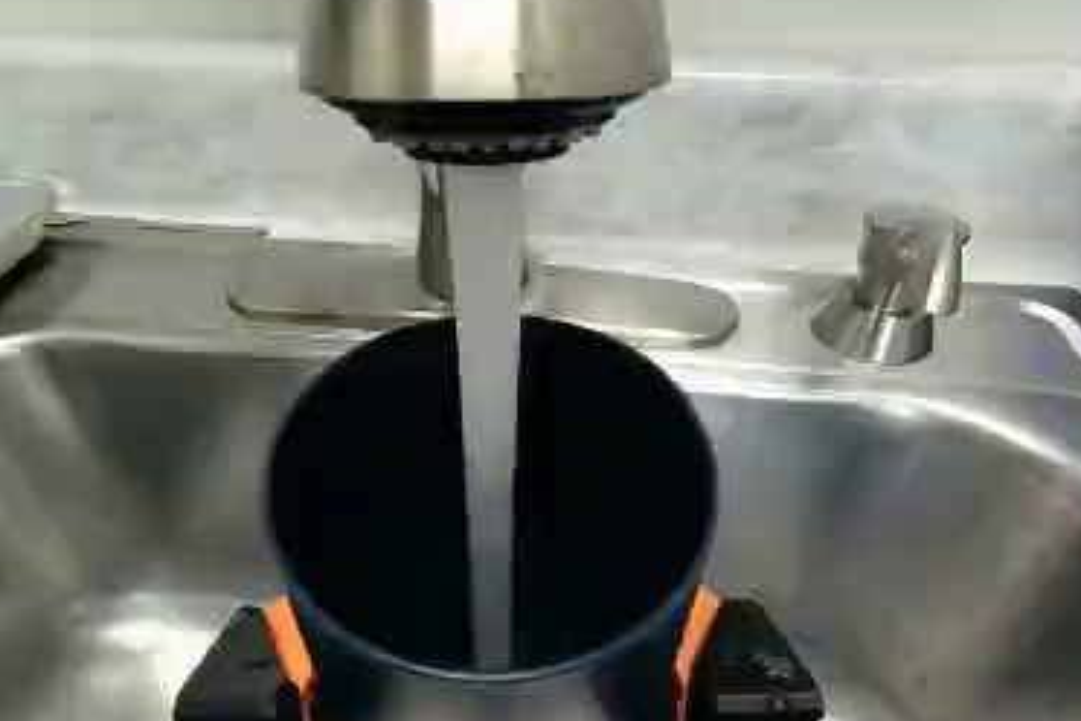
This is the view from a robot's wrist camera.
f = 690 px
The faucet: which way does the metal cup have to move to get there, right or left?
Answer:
Right
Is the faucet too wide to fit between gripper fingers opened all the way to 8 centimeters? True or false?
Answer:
False
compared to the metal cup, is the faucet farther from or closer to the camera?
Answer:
Farther
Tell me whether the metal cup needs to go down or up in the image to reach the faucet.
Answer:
Up
